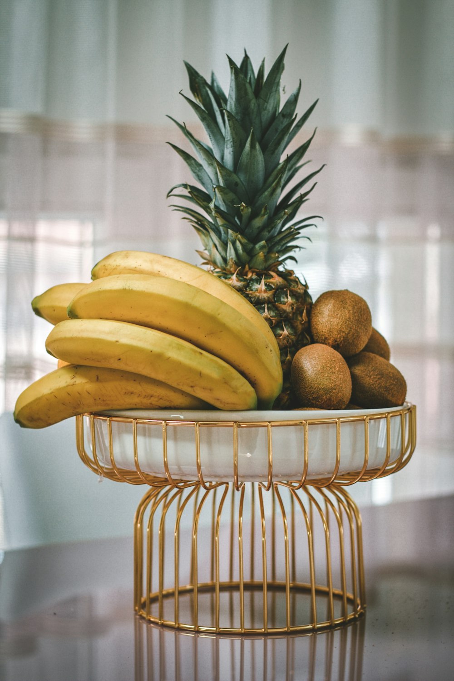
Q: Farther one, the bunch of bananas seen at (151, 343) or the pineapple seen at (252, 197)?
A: the pineapple
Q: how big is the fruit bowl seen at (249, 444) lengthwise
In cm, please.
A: 26.4 cm
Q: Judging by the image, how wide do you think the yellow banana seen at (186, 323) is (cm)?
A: 4.0 cm
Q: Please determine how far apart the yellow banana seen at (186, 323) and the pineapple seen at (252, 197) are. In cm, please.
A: 22.5 cm
